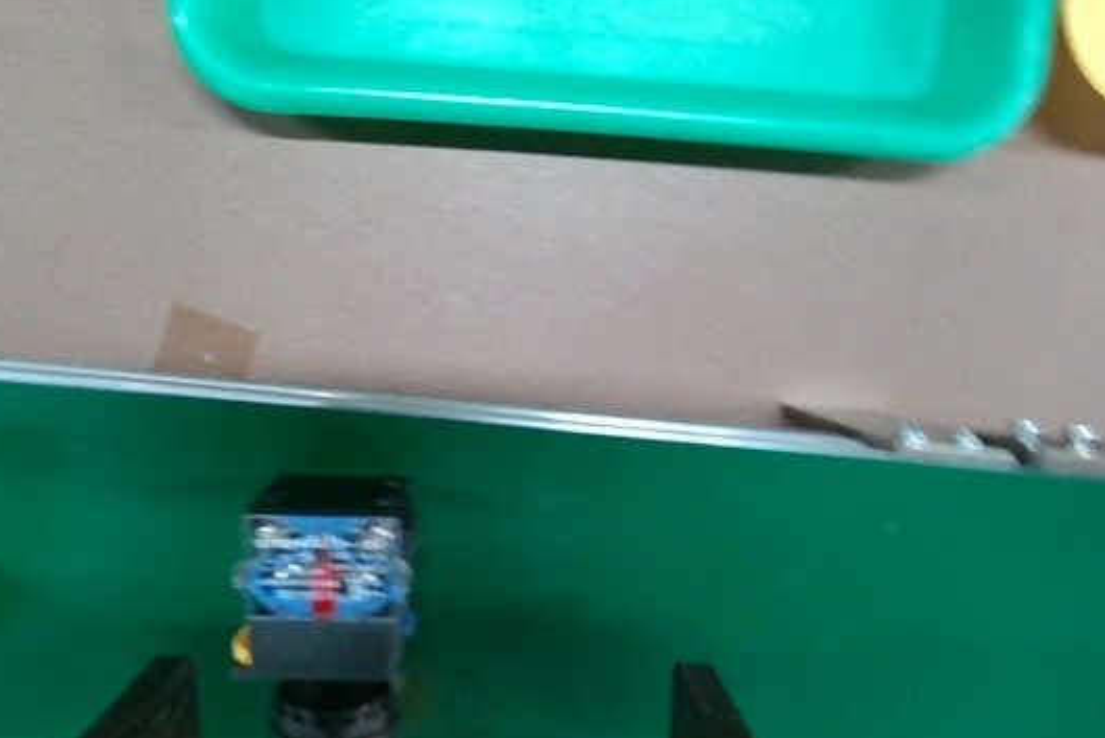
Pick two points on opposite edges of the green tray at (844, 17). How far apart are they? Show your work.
Actual span: about 24.9 cm
Opposite edges: (172, 20), (1051, 20)
Span in the image = 1051 - 172 = 879 px
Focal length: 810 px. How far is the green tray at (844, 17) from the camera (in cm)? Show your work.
Depth = focal length * actual span / span in the image = 810 * 24.9 / 879 = 22.9 cm
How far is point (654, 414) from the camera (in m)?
0.267
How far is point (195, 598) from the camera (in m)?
0.199
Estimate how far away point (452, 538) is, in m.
0.199
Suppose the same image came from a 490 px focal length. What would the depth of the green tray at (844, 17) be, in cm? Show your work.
Depth = focal length * actual span / span in the image = 490 * 24.9 / 879 = 13.9 cm
